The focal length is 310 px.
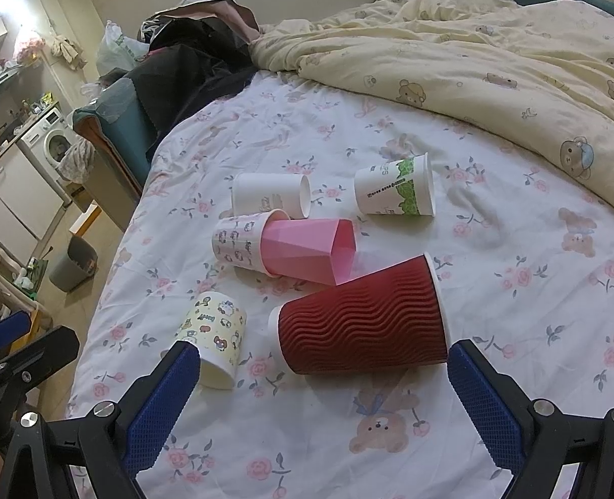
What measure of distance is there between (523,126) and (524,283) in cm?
22.2

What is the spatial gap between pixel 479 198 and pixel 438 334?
21.3 centimetres

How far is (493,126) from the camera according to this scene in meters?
0.359

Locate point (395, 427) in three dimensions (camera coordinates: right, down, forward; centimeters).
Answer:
(6.6, 13.5, 20.1)

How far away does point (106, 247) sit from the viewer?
143.4 centimetres

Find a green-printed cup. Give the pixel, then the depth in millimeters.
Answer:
(394,191), 311 millimeters

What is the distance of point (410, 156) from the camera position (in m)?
0.407

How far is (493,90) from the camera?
34.8 centimetres

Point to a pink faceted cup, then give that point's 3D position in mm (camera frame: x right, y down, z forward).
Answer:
(308,249), at (2, 0, 279)

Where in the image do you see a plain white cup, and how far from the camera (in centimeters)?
(268,196), 35.4 centimeters

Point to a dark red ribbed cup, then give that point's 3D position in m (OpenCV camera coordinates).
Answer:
(366, 319), at (0.040, 0.047, 0.202)

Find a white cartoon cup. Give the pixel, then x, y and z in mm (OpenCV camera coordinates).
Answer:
(238,241), at (-71, -8, 316)

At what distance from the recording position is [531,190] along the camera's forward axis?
29.3 cm

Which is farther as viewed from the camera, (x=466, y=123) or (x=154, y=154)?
(x=154, y=154)

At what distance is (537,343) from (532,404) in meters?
0.195

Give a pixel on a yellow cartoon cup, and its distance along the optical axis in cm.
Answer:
[215, 339], 24.3 cm

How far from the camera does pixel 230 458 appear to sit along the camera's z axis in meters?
0.218

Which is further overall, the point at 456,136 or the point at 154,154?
the point at 154,154

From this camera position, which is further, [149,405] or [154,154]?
[154,154]

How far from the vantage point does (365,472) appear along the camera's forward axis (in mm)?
183

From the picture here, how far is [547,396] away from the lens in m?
0.167

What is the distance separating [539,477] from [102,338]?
0.428 m

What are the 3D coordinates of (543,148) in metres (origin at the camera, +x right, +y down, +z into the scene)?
(0.301, -0.132, 0.297)
